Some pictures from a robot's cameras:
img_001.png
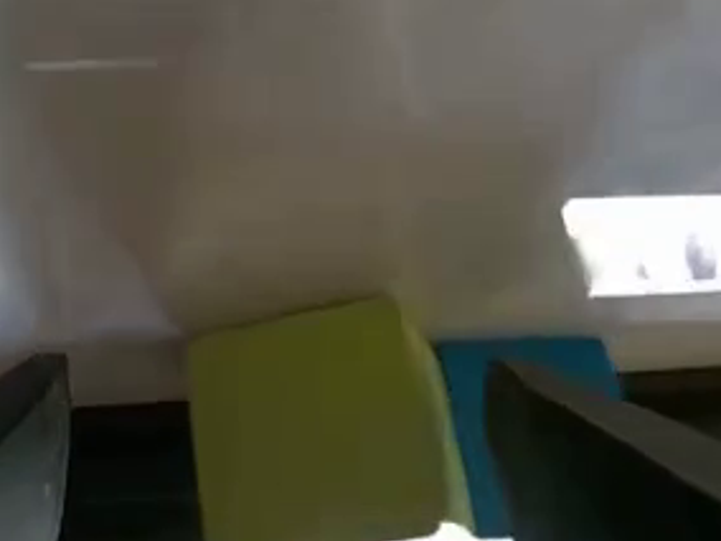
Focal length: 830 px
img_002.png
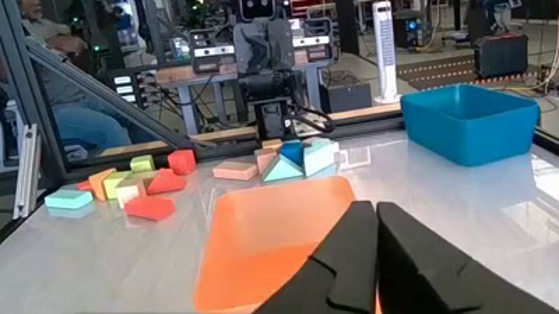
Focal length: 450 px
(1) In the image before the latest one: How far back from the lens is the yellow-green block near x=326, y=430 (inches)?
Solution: 4.5 inches
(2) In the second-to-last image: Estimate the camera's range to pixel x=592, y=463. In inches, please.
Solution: 3.5 inches
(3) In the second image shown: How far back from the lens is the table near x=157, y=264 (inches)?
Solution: 18.6 inches
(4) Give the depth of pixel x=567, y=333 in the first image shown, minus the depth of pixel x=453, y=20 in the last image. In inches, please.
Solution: -156.3 inches
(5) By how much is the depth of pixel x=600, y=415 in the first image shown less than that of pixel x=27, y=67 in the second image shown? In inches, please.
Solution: 23.5 inches
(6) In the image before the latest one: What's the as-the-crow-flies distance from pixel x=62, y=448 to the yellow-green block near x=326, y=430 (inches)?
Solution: 1.5 inches
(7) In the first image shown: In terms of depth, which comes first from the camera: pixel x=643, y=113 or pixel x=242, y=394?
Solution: pixel x=643, y=113
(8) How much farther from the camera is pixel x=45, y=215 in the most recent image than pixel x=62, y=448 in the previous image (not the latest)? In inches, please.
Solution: 21.9 inches
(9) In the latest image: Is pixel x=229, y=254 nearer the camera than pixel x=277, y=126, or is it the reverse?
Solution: pixel x=229, y=254
